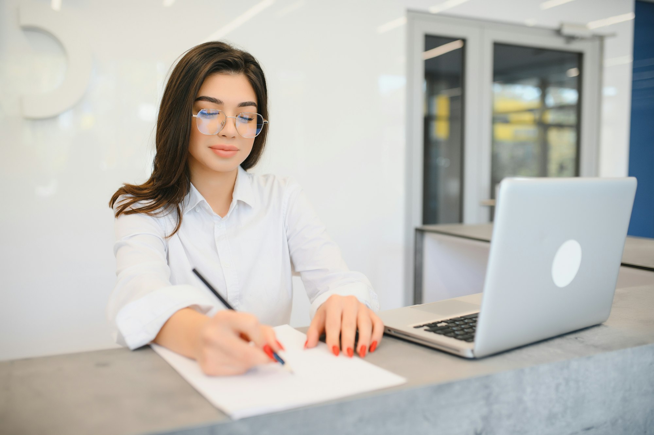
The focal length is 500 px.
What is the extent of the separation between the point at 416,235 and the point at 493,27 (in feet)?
5.21

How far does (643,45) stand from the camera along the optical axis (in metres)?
4.10

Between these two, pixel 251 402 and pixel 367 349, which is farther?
pixel 367 349

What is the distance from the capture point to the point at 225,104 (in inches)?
52.0

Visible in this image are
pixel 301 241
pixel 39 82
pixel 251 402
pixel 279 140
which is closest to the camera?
pixel 251 402

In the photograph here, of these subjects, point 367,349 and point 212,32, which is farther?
point 212,32

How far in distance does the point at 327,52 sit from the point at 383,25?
0.42 m

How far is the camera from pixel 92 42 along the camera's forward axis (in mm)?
2557

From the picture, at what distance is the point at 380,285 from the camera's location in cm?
333

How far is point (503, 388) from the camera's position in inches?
29.0

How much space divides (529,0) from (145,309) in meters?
3.66

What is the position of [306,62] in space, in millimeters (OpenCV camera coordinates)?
(-124, -931, 3023)

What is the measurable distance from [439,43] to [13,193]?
2.70 metres

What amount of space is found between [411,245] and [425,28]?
56.7 inches

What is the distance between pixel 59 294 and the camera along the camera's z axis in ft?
8.50

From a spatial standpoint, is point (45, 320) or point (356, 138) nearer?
point (45, 320)

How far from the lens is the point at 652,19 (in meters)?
4.16

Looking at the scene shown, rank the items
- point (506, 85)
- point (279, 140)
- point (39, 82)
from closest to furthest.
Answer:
1. point (39, 82)
2. point (279, 140)
3. point (506, 85)

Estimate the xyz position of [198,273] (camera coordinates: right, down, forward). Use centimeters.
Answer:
(-33, 14, 131)

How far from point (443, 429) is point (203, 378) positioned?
340mm

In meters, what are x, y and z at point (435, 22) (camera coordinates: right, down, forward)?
(0.72, -1.29, 3.35)

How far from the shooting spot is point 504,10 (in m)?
3.53

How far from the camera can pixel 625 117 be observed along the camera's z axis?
13.3 ft
